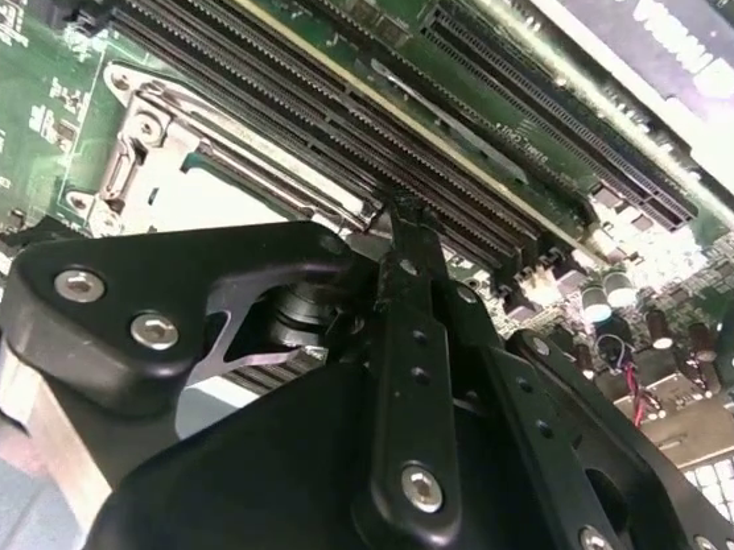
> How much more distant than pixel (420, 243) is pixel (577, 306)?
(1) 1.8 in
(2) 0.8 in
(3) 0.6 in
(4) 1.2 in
(1) 1.8 in
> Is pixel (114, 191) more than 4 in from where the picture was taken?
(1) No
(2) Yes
(2) Yes
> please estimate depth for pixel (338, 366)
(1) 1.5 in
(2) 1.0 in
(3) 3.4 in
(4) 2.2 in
(3) 3.4 in
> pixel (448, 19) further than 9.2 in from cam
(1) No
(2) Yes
(1) No
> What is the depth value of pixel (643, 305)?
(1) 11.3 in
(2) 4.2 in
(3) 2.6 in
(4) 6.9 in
(4) 6.9 in
